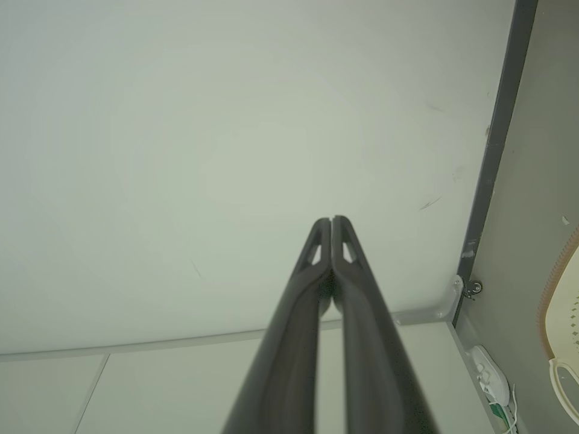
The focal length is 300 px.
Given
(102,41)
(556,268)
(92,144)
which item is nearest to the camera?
(556,268)

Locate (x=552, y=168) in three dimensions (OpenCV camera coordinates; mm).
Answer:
(501, -93, 521)

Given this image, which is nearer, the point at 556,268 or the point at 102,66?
the point at 556,268

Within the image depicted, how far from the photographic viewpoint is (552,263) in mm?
554

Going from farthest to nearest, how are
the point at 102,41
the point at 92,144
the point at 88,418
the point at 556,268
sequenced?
the point at 88,418
the point at 92,144
the point at 102,41
the point at 556,268

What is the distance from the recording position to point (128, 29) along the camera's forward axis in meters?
0.519

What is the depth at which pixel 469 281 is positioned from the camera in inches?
34.81

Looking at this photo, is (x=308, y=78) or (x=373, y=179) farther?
(x=373, y=179)

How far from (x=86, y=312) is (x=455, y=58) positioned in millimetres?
1173

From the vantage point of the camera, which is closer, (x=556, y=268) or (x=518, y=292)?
(x=556, y=268)

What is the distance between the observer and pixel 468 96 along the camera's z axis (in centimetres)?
59.3

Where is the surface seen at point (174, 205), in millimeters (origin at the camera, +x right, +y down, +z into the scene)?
(-268, -28, 733)

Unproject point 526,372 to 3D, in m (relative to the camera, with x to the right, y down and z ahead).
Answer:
(0.583, 0.384, 0.676)

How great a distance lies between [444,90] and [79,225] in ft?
2.888

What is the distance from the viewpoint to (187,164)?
2.202ft

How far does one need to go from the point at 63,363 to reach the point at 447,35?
1385mm

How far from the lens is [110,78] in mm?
565

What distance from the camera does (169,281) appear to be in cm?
87.7

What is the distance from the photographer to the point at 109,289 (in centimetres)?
89.2

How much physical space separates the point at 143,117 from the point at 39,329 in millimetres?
834

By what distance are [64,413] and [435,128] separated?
4.079ft

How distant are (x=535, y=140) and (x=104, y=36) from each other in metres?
0.824

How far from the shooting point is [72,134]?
0.625m
